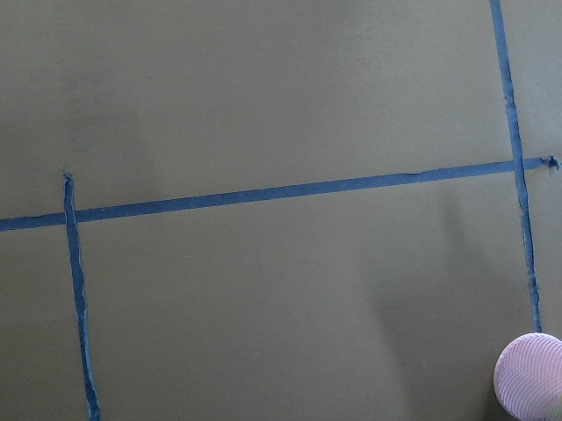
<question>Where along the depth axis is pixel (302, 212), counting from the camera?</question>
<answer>around 0.359 meters</answer>
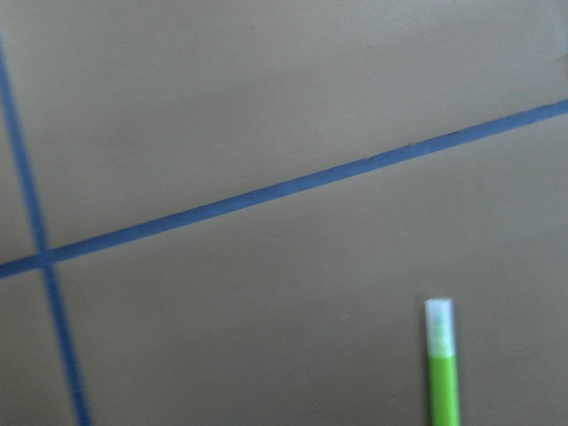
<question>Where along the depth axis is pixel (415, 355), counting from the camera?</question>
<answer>around 0.301 meters</answer>
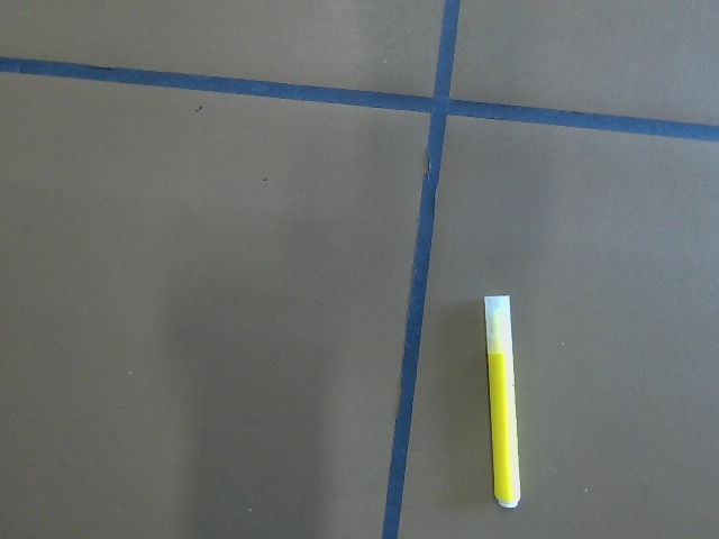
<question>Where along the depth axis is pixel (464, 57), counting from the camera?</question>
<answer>around 0.341 meters</answer>
